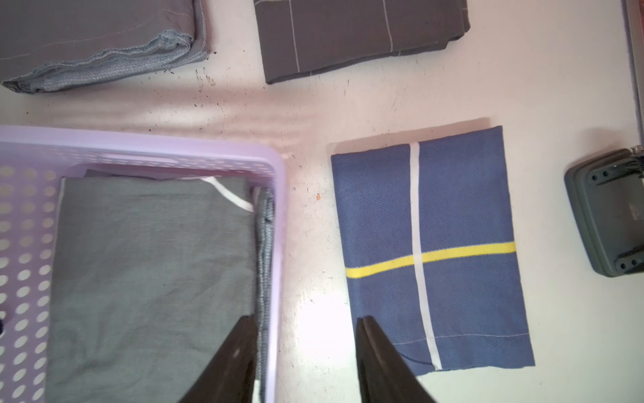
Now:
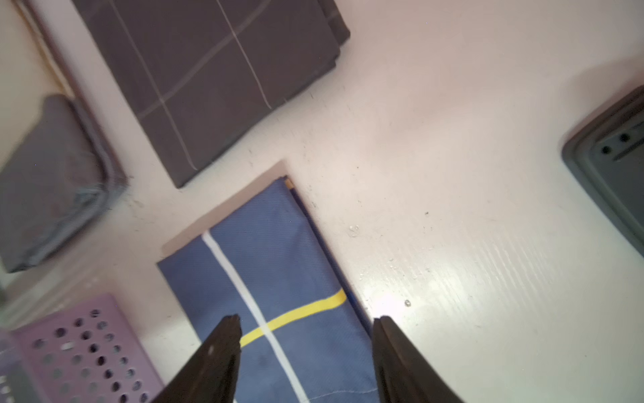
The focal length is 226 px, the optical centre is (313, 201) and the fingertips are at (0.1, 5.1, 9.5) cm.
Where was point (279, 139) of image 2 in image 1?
[377, 82]
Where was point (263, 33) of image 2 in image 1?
out of view
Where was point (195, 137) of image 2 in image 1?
[308, 43]
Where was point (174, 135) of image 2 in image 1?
[287, 32]
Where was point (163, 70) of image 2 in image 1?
out of view
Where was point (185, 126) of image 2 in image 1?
[303, 29]
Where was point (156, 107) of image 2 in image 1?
[281, 0]
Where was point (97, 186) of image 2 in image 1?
[188, 38]
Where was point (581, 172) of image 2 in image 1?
[574, 189]
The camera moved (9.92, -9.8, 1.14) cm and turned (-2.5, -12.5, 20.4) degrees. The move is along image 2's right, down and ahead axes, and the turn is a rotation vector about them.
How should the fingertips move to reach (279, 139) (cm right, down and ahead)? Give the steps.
In image 1: (377, 82)
Lens distortion: small
Corrected for the turn = (377, 82) rotated by (2.5, 12.5, -20.4) degrees = (382, 35)
Parallax in y = 35 - 139 = -104 px
Pixels from centre = 35 - 201 = -166 px
Depth = (focal length * move down - pixels from centre * move ahead) / parallax = (226 * (-9.8) - (-166) * 1.14) / (-104) = (-2214.8 - (-189.24)) / (-104) = -2025.56 / (-104) = 19.5 cm
Right of the camera ~ -2.9 cm
Down from the camera ~ -5.0 cm
Offset = (right, down, depth) - fingertips = (-2.9, -5.0, 19.5) - (0.1, 5.1, 9.5) = (-3.0, -10.1, 10.0) cm
Between the fingers? no
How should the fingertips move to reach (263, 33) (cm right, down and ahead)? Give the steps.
In image 1: out of view, so can't triangulate
Depth ~ 18.2 cm
Right of the camera ~ -4.1 cm
Down from the camera ~ -12.6 cm
Offset = (right, down, depth) - fingertips = (-4.1, -12.6, 18.2) - (0.1, 5.1, 9.5) = (-4.2, -17.7, 8.7) cm
Between the fingers? no
